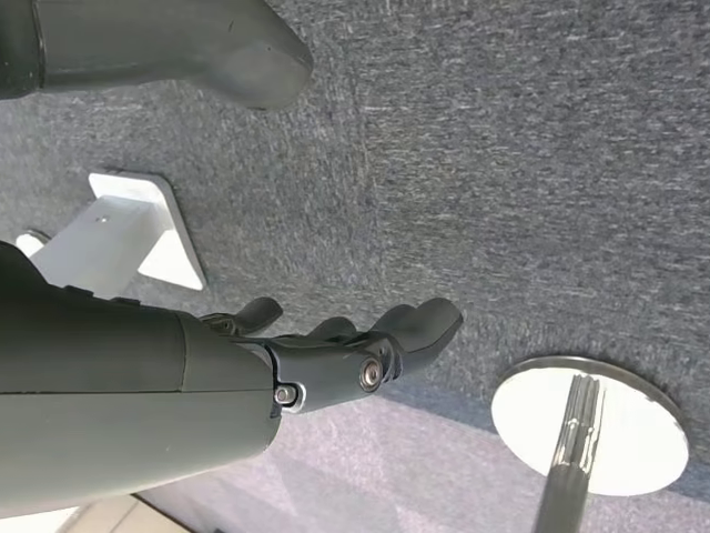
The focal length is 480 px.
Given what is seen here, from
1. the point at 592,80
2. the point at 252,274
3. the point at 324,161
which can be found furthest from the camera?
the point at 252,274

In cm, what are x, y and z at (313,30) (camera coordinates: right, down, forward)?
(-5.9, -32.7, 66.2)

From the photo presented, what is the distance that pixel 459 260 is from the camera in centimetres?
76.6

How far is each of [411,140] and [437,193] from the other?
88mm

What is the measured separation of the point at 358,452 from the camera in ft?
4.02

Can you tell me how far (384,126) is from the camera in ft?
2.28

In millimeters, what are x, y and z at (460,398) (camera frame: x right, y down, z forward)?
(204, 256, 939)

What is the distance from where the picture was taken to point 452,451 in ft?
3.42

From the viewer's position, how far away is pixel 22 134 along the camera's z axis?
1158 mm

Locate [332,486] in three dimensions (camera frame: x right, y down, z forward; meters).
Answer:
(-0.069, 0.655, 1.406)

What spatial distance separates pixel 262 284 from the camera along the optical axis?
1033 millimetres

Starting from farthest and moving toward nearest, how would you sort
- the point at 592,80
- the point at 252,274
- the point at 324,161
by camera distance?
the point at 252,274 → the point at 324,161 → the point at 592,80

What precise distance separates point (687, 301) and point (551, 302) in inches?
6.43

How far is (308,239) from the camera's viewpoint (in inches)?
35.21

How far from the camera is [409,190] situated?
73.6 cm

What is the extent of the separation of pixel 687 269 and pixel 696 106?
205 millimetres

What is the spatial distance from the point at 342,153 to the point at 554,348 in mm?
455

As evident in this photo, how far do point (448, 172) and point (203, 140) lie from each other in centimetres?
46.6

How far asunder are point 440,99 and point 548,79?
0.13 meters

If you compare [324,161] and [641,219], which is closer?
[641,219]

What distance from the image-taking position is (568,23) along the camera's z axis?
0.53 meters

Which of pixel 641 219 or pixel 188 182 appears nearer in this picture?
pixel 641 219

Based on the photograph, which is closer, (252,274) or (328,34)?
(328,34)
